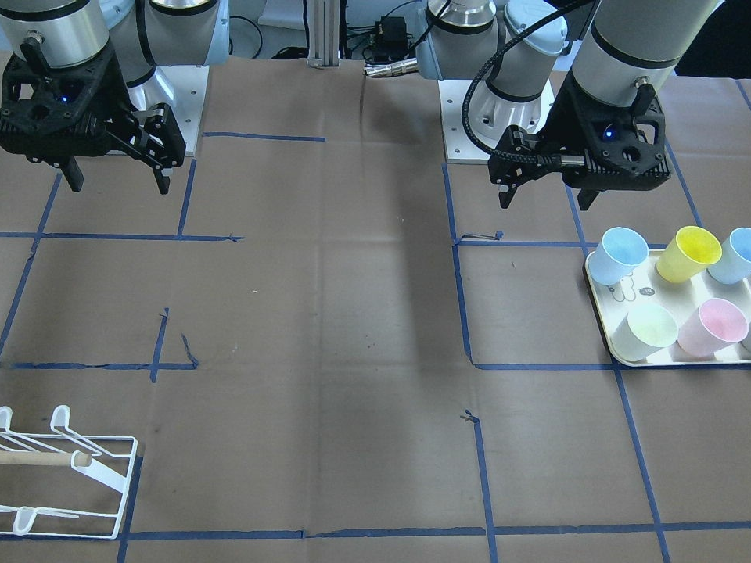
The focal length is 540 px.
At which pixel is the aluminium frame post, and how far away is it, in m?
(324, 15), 1.087 m
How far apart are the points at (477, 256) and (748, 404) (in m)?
0.484
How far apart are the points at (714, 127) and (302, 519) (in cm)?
114.1
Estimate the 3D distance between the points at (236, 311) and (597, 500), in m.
0.614
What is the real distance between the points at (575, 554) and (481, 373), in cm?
27.5
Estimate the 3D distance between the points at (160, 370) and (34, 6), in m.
0.559
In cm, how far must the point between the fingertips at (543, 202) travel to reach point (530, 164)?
7.7
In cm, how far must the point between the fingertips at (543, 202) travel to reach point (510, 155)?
10.9
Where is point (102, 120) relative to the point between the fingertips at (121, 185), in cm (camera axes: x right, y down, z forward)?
3.3, -3.7, -11.3
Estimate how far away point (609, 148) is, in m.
0.449
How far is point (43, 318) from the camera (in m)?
0.871
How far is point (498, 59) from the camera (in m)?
0.950
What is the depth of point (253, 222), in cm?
98.7
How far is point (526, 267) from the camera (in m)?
0.963
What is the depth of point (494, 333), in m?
0.901
